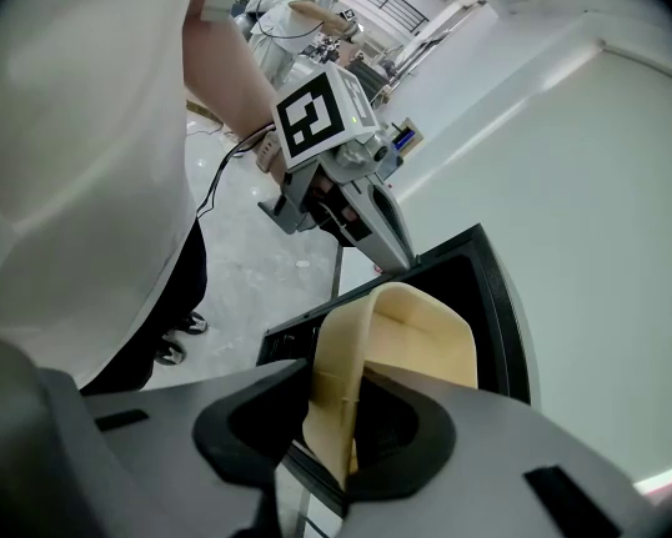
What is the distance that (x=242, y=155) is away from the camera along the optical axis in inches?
55.46

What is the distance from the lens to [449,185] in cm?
106.1

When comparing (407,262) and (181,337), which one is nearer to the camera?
(407,262)

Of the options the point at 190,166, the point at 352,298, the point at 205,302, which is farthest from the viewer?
the point at 190,166

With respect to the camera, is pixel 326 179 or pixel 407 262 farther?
pixel 407 262

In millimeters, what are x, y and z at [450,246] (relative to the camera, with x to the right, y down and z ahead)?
(175, -35, 263)

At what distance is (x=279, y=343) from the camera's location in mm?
834

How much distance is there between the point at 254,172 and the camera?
1.404 m

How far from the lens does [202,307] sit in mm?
841

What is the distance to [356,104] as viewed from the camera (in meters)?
0.117

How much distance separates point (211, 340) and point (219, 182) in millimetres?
1093

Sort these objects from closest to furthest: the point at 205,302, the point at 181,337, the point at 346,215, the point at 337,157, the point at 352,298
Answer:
the point at 337,157 < the point at 346,215 < the point at 352,298 < the point at 181,337 < the point at 205,302

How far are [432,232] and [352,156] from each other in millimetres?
1088

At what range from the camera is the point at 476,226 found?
0.235 meters

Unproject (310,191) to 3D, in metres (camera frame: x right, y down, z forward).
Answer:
(-0.023, -0.072, 0.165)

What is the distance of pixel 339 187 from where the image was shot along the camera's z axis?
147mm

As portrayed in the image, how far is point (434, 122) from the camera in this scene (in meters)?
1.054

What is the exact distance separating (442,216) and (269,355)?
1241 millimetres

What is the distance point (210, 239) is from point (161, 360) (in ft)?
2.361

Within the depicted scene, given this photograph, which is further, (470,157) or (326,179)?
(470,157)

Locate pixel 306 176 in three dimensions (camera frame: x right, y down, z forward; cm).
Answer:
(-2.3, -7.3, 13.8)

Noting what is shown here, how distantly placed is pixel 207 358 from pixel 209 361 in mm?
14

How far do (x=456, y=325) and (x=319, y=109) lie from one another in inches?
7.91
